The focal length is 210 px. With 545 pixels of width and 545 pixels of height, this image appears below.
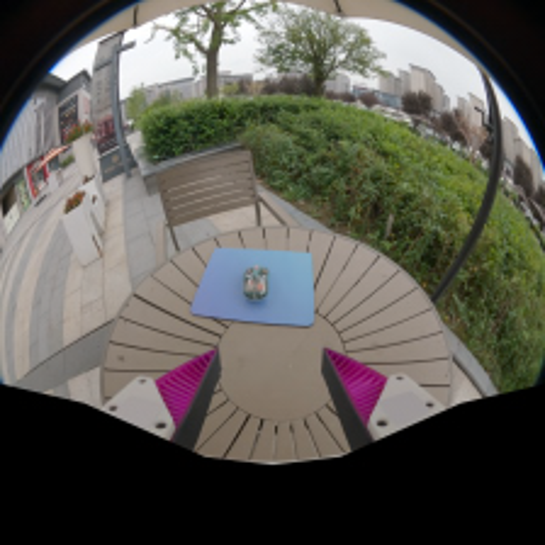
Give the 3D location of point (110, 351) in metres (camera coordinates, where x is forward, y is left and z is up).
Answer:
(0.348, 0.368, -0.181)

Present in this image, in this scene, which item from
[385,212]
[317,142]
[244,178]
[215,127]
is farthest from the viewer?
[215,127]

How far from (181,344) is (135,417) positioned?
0.36m

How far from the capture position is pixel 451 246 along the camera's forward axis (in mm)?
1064

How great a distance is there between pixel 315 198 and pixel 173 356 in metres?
2.14

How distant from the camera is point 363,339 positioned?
0.39 metres

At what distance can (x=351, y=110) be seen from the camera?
2661 mm

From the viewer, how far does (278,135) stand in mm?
2142

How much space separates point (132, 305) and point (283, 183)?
85.77 inches

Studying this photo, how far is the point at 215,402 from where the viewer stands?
12.18 inches

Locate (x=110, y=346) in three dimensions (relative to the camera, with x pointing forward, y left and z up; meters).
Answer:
(0.356, 0.373, -0.172)

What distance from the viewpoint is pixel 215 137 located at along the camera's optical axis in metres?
2.81

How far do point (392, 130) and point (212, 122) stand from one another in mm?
2654

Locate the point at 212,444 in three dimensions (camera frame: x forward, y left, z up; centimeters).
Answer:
(25.4, 10.0, -28.8)

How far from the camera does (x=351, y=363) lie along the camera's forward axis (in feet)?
0.41

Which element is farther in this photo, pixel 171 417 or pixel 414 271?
pixel 414 271

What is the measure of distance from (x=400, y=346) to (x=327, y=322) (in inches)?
6.86

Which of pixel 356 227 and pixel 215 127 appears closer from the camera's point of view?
pixel 356 227

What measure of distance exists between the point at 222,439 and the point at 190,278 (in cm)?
37.4

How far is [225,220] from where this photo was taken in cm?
200.3

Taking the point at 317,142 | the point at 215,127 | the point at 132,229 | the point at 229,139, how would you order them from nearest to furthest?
1. the point at 132,229
2. the point at 317,142
3. the point at 215,127
4. the point at 229,139

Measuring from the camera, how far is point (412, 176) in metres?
1.40

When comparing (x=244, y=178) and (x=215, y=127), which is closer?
(x=244, y=178)
